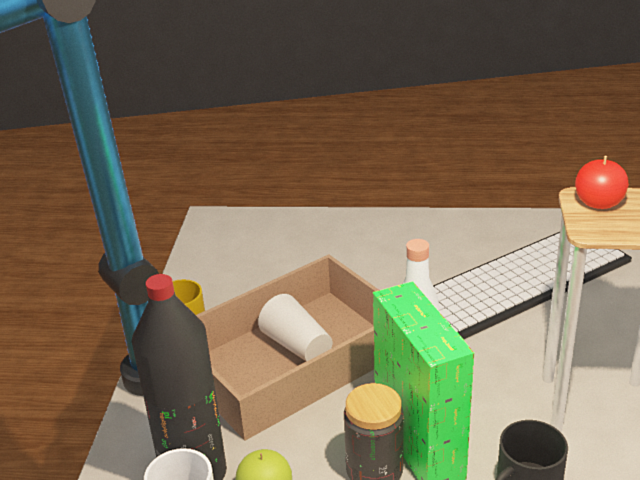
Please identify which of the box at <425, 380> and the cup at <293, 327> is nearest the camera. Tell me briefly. the box
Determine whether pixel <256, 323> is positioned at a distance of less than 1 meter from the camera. No.
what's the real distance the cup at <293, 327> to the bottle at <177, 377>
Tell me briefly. About 0.32 meters apart.
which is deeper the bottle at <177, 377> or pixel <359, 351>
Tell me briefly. My answer is pixel <359, 351>.
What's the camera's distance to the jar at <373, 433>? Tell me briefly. Somewhere near 1.08 meters.
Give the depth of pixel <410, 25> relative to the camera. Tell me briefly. The camera is 3.53 meters from pixel <410, 25>.
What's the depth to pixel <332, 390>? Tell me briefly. Close to 1.29 meters.
